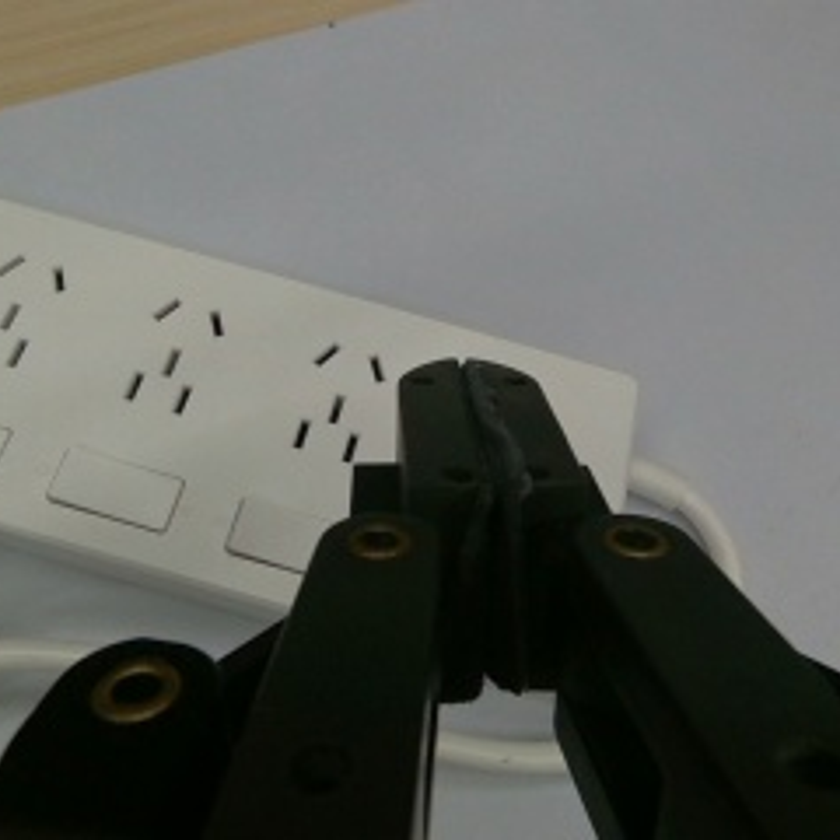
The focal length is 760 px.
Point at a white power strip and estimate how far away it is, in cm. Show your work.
Position in the image: (47, 376)
Edge pixels: (143, 578), (230, 269)
Apparent size = sqrt((230 - 143)**2 + (578 - 269)**2) = 321 px
Real size ~ 8.5 cm
Distance from the camera = focal length * real size / apparent size = 760 * 8.5 / 321 = 20.1 cm
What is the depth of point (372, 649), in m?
0.06
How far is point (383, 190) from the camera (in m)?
0.25
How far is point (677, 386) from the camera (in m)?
0.23
